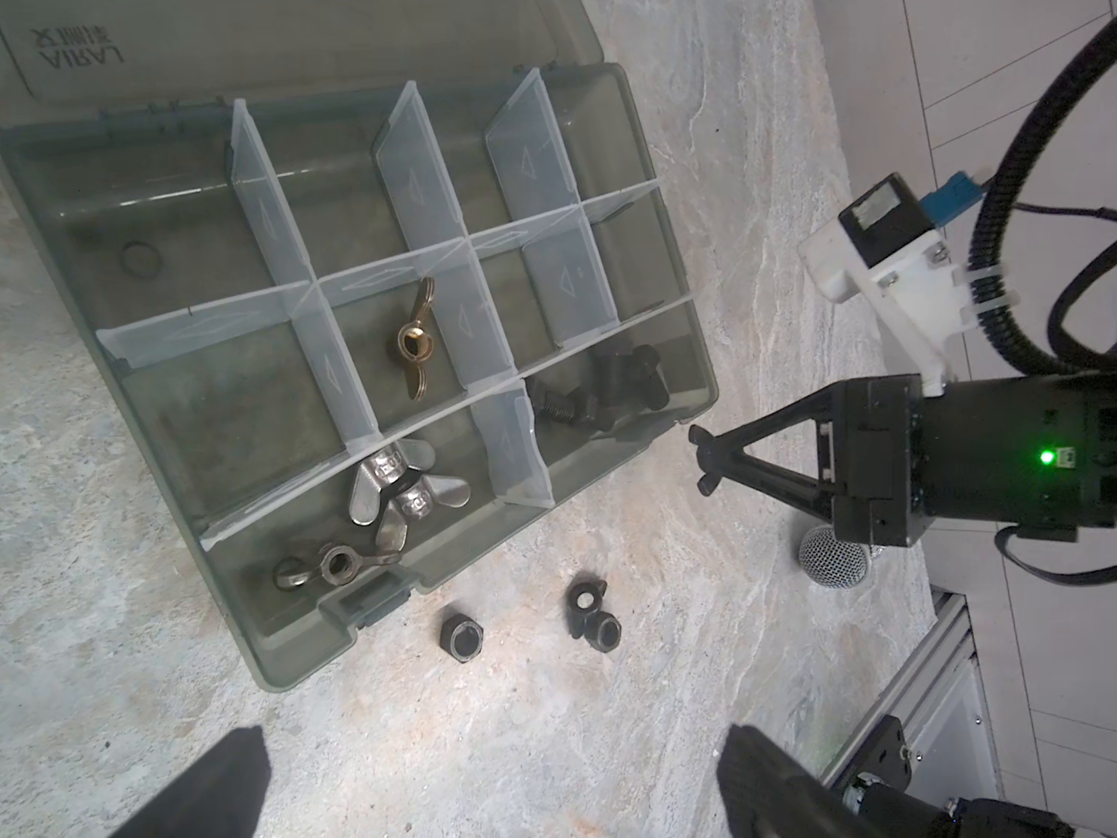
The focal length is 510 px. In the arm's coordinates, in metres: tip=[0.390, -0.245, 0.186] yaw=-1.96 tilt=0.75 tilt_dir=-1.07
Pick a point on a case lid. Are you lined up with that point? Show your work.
Case lid: at (278, 33)
Spot straight below the gripper: (309, 610)
Offset right in the picture ≈ -0.021 m
Offset up in the picture ≈ 0.260 m
Picture right, in the arm's axes = (cos(yaw), sin(yaw)) = (cos(-1.96), sin(-1.96)) = (-0.379, -0.925)
Picture up, in the arm's axes = (-sin(yaw), cos(yaw)) = (0.925, -0.379)
Move = offset right × picture right + offset up × picture up = -0.021 × (-0.379, -0.925) + 0.260 × (0.925, -0.379) = (0.248, -0.079) m
New position = tip + move = (0.390, -0.245) + (0.248, -0.079) = (0.638, -0.324) m
Distance to move = √(0.248² + (-0.079)²) = 0.260 m
Lined up (within 0.02 m)? 0.260 ≥ 0.02, so no
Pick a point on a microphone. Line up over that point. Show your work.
Microphone: at (834, 555)
Spot straight below the gripper: (309, 610)
Offset right in the picture ≈ 0.414 m
Offset up in the picture ≈ 0.007 m
Picture right, in the arm's axes = (cos(yaw), sin(yaw)) = (cos(-1.96), sin(-1.96)) = (-0.379, -0.925)
Picture up, in the arm's axes = (-sin(yaw), cos(yaw)) = (0.925, -0.379)
Move = offset right × picture right + offset up × picture up = 0.414 × (-0.379, -0.925) + 0.007 × (0.925, -0.379) = (-0.150, -0.386) m
New position = tip + move = (0.390, -0.245) + (-0.150, -0.386) = (0.240, -0.631) m
Distance to move = √((-0.150)² + (-0.386)²) = 0.414 m
Lined up before the move (within 0.02 m)? 0.414 ≥ 0.02, so no
